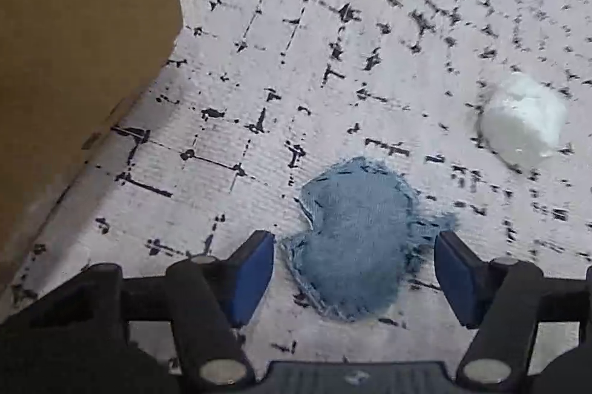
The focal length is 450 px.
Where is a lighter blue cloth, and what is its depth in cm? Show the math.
Location: (367, 235)
Opposite edges: (307, 295), (401, 177)
Size in the image = sqrt((401 - 307)**2 + (295 - 177)**2) = 151 px
Physical size ~ 6.1 cm
Distance from the camera = focal length * physical size / size in the image = 450 * 6.1 / 151 = 18.2 cm
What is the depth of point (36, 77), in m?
0.09
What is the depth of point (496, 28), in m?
0.26
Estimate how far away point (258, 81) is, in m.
0.20
